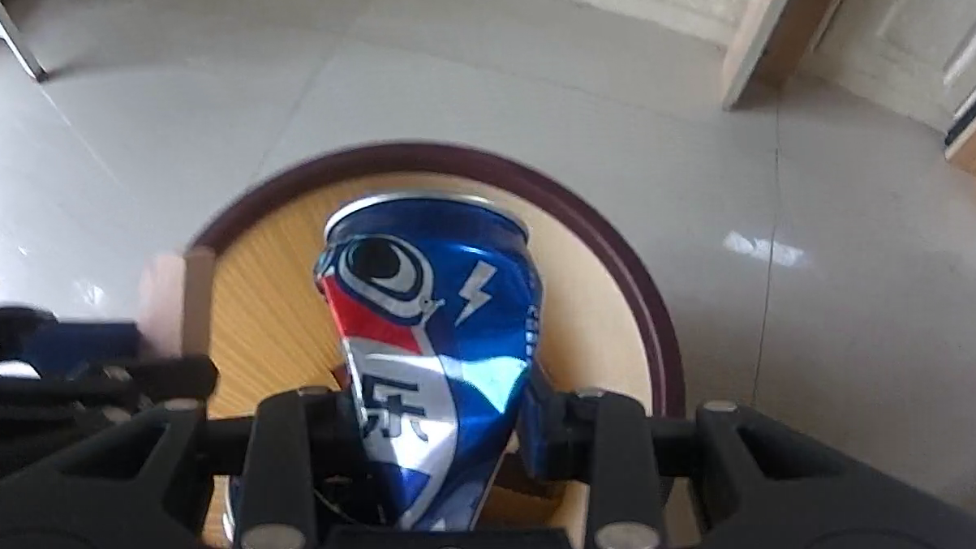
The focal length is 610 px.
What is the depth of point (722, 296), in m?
0.783
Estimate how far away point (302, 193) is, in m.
0.302
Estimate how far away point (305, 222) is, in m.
0.319
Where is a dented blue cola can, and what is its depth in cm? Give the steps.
Position in the image: (431, 286)
Edges: (350, 380), (538, 332)
Span in pixels = √((538 − 350)² + (380 − 332)²) = 194 px
True span ≈ 3.6 cm
Depth = focal length × true span / span in pixels = 610 × 3.6 / 194 = 11.3 cm
